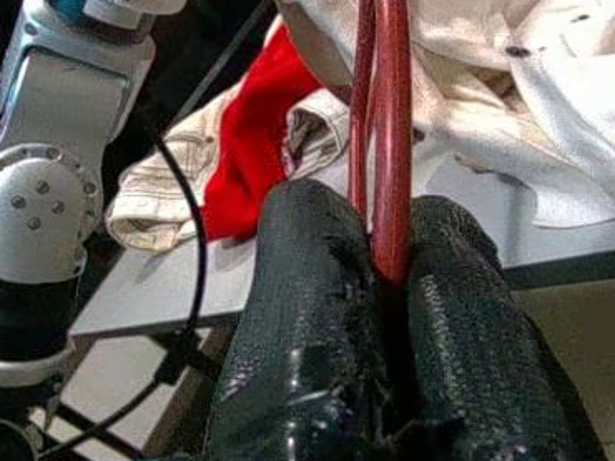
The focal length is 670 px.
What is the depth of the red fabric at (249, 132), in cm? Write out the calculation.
Actual span ~ 5.7 cm
Edges: (221, 121), (279, 145)
Span in the image = sqrt((279 - 221)**2 + (145 - 121)**2) = 63 px
Distance = focal length * actual span / span in the image = 670 * 5.7 / 63 = 60.6 cm
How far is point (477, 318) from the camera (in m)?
0.065
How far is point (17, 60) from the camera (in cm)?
27.6
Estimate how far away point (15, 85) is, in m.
0.274
